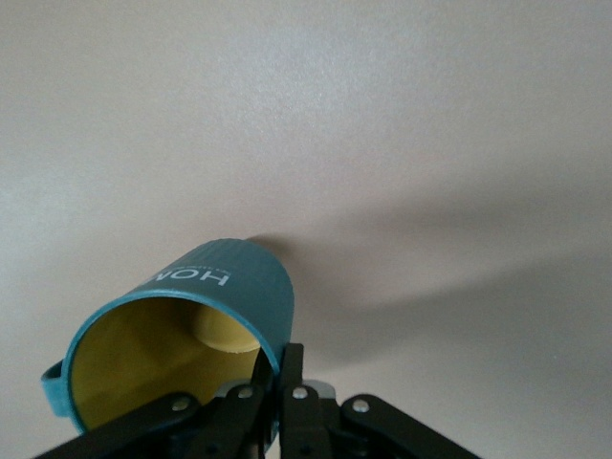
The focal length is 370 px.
Out of the spot at (381, 430) and the cup at (206, 288), which one is the farther away?

cup at (206, 288)

Estimate the camera's range to the spot at (90, 138). In m, please. Round it.

0.26

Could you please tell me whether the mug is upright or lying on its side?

Lying on its side

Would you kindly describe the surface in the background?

A plain, smooth, light greyish-beige surface

Please determine how far apart the spot at (141, 156) and the cup at (206, 288) are. In m, please. Round it.

0.16

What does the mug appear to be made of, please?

It appears to be made of plastic.

